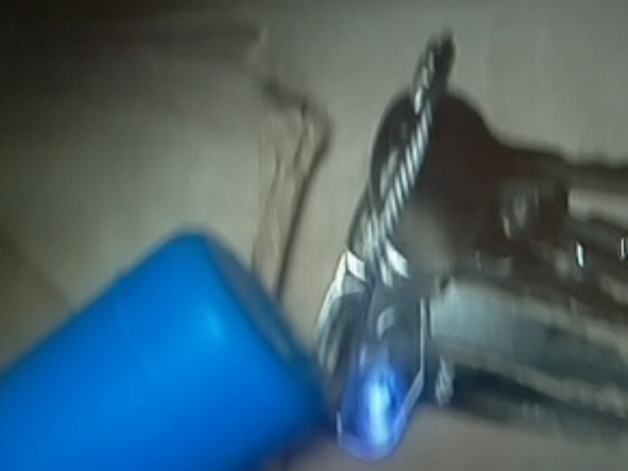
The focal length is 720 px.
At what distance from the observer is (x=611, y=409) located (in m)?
0.12

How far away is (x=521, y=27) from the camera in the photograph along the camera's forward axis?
0.419ft

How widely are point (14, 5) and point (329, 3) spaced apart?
56mm

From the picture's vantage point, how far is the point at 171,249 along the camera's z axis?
0.09 metres

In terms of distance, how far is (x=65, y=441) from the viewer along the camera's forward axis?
3.46 inches

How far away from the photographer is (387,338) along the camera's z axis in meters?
0.12

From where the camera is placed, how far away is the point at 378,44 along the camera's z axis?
0.13 meters

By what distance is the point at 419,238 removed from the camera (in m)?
0.12

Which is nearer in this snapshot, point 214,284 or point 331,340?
point 214,284

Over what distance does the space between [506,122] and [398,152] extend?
0.73 inches

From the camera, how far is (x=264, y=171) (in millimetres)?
125

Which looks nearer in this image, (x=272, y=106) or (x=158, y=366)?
(x=158, y=366)

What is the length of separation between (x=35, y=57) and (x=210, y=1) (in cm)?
3.3

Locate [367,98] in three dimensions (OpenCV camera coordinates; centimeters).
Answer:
(0.9, -2.3, 12.7)

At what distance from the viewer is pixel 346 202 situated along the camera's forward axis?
4.89 inches

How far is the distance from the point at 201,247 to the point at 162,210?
0.107ft

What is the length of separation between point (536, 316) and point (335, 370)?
35mm

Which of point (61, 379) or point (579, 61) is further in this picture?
point (579, 61)

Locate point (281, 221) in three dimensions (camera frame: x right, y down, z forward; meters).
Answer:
(-0.005, -0.002, 0.124)

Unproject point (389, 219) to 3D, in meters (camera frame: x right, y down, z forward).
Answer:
(0.013, -0.003, 0.123)

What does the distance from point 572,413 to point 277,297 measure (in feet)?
0.17
